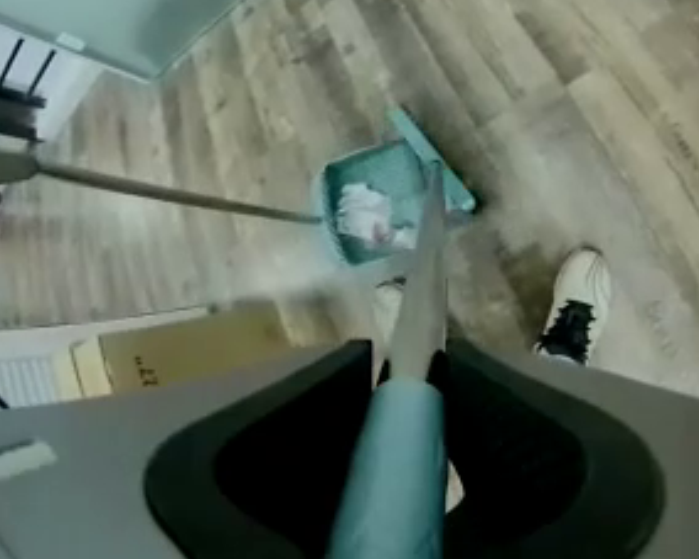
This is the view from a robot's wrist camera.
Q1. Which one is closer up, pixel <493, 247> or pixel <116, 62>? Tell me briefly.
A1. Should be pixel <493, 247>.

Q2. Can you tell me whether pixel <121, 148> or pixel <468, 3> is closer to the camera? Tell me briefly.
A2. Pixel <468, 3> is closer.

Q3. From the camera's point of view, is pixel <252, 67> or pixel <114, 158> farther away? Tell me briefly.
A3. Pixel <114, 158> is the farther one.

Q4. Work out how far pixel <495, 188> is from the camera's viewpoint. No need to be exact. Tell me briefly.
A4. I'd say 66 centimeters.

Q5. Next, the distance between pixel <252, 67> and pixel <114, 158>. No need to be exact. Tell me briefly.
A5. Looks like 79 centimeters.

